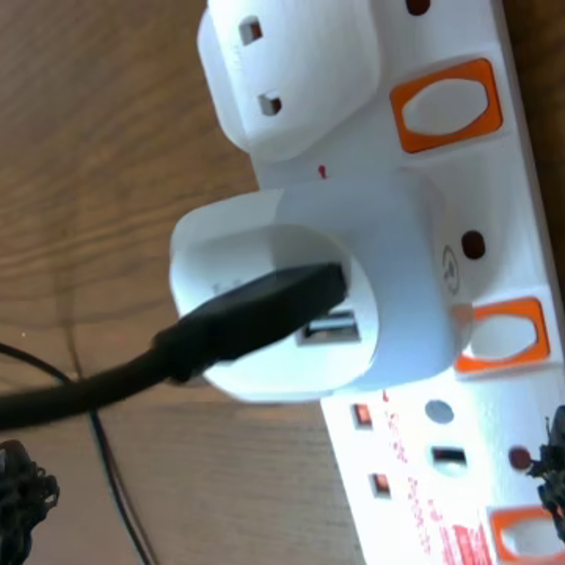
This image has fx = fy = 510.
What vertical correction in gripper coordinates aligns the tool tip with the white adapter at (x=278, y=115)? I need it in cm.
Shift 5.6 centimetres up.
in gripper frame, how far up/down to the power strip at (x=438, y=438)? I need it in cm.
Move the gripper 2.0 centimetres down.
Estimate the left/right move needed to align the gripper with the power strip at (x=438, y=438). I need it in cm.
Probably 4.3 centimetres to the right.
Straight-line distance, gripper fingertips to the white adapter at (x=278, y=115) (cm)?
It measures 8.3 centimetres.
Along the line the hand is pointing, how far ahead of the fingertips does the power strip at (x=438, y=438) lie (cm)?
About 3.0 centimetres, forward only.
